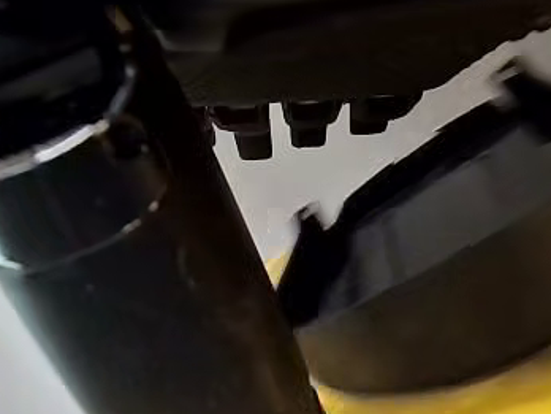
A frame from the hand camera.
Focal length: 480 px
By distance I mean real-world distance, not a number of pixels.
Between point <227, 100> and point <447, 259>, what's the distance?

96 mm

Find the distance between point <181, 368> and point <236, 330>.

9 mm

Camera distance of point <78, 378>?

58 mm

Camera-to-point <450, 72> range?

70 mm

what depth is point <181, 368> at

58 mm

Of point <236, 330> and point <447, 259>, is the latter farther from the camera?

yep

